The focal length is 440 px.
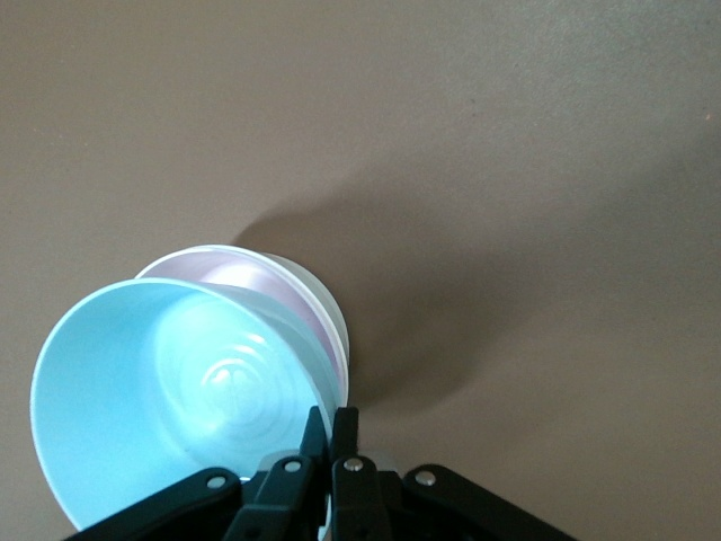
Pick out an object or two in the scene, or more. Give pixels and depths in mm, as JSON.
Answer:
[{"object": "white bowl", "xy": [322, 299], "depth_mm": 216}]

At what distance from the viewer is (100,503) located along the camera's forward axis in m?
0.159

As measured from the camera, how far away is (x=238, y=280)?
0.215 metres

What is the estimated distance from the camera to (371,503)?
3.74 inches

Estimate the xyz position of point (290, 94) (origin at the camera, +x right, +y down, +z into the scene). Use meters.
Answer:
(-0.036, -0.088, 0.214)

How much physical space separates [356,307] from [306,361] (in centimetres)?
8.2

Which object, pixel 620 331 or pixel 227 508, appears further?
pixel 620 331

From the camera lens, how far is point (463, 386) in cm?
22.0

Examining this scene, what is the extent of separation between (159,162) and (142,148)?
12mm

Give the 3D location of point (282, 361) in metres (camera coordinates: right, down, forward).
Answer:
(-0.033, 0.037, 0.179)

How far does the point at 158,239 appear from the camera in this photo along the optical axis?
24.0cm

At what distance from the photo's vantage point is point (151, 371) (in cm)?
18.0

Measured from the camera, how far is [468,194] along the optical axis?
0.670 ft

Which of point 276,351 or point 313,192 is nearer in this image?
point 276,351

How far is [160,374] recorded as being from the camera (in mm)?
182

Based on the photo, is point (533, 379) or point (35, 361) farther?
point (35, 361)

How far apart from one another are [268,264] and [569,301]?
0.144 m

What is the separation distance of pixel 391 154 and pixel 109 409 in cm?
16.2
